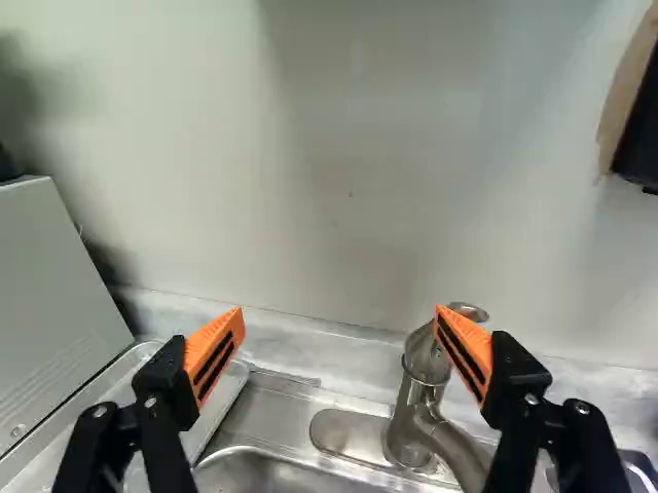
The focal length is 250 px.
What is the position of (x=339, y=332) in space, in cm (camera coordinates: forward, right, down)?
(37.4, 0.0, 11.6)

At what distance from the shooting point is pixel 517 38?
0.631 ft

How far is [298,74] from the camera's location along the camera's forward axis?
0.790ft

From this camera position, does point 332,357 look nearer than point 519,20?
No

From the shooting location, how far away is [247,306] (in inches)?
16.37

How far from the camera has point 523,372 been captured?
0.096 metres

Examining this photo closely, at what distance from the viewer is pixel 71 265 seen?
32.6 cm

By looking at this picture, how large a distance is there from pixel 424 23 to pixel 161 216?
40.3 centimetres

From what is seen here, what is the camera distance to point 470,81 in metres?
0.213

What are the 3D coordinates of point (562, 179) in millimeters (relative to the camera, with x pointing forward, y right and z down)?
(230, 214, -75)

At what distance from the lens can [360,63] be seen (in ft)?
0.739

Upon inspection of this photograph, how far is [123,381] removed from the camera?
1.293 feet

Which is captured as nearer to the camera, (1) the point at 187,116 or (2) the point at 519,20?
(2) the point at 519,20

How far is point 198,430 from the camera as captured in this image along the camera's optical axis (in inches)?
13.03

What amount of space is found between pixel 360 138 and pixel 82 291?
1.438 feet

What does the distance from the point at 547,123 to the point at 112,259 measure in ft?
2.164

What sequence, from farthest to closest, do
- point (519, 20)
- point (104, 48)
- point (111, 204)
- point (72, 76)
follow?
point (111, 204), point (72, 76), point (104, 48), point (519, 20)

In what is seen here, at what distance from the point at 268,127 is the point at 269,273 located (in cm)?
19.9

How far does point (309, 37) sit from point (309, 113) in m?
0.063

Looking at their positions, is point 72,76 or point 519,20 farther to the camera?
point 72,76

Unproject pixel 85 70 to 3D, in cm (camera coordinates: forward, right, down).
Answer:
(28.5, -31.5, -23.2)

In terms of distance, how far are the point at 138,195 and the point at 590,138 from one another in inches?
21.49

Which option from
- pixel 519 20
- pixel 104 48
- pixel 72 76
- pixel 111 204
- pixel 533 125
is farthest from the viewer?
pixel 111 204
